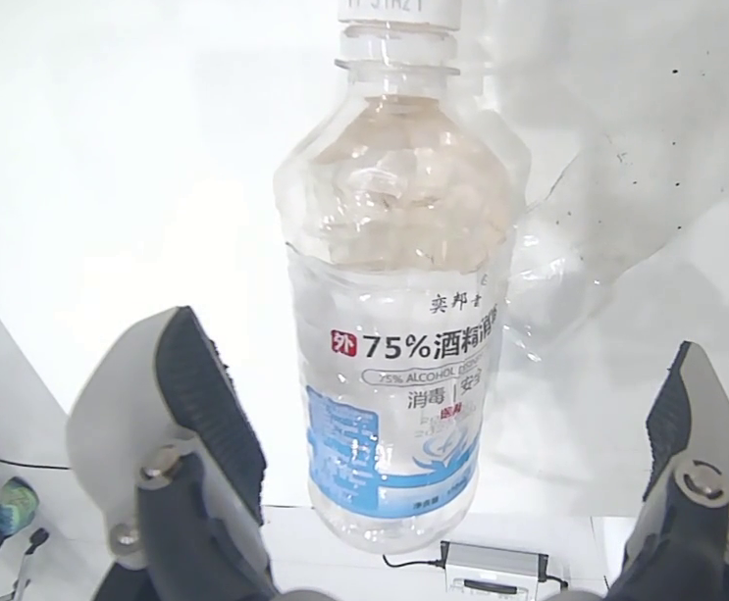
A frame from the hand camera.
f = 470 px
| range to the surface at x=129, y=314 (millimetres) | 237 |
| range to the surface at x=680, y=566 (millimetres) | 61 |
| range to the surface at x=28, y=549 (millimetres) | 1820 |
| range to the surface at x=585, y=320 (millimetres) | 165 |
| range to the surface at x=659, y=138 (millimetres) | 130 |
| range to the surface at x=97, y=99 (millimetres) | 186 |
